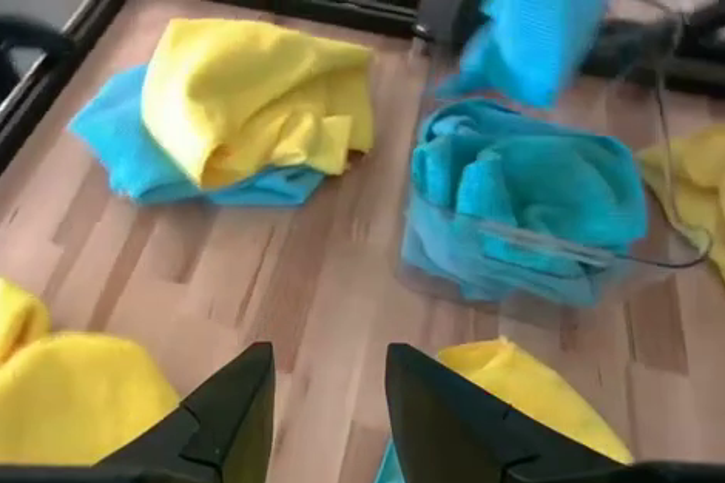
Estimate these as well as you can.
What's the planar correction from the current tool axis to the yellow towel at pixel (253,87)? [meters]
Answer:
Left 0.039 m; up 0.065 m.
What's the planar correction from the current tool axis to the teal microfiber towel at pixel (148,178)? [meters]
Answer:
Left 0.113 m; up 0.003 m.
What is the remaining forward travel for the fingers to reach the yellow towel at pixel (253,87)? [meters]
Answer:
Roughly 0.313 m.
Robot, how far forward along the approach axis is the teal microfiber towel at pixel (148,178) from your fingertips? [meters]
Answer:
Roughly 0.268 m.
